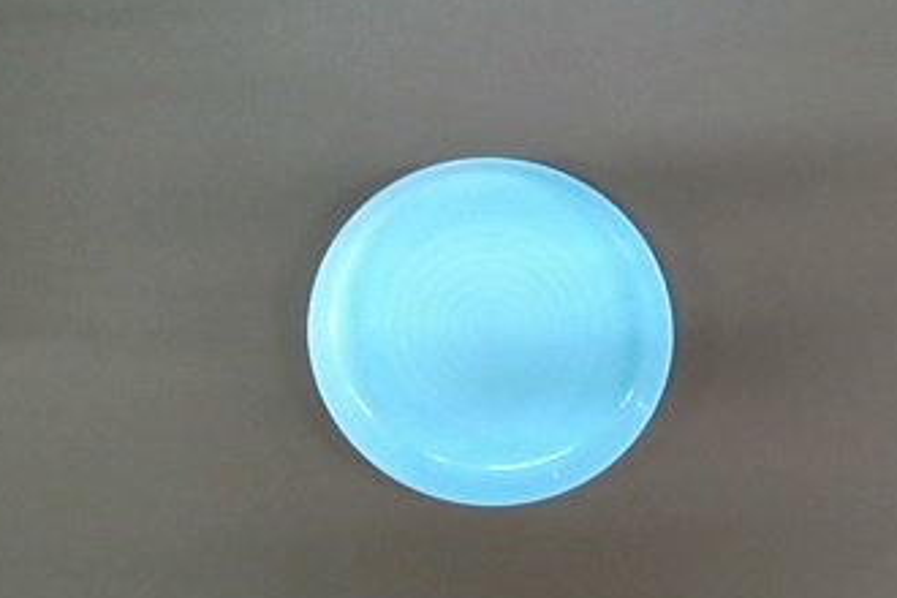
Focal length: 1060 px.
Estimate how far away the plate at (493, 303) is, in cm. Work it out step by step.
Actual span ≈ 18.7 cm
Edge pixels: (308, 332), (672, 332)
Span in the image = 672 − 308 = 364 px
Depth = focal length × actual span ÷ span in the image = 1060 × 18.7 ÷ 364 = 54.5 cm
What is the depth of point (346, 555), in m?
0.58
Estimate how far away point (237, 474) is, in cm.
57.0
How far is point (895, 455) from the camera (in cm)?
57.6
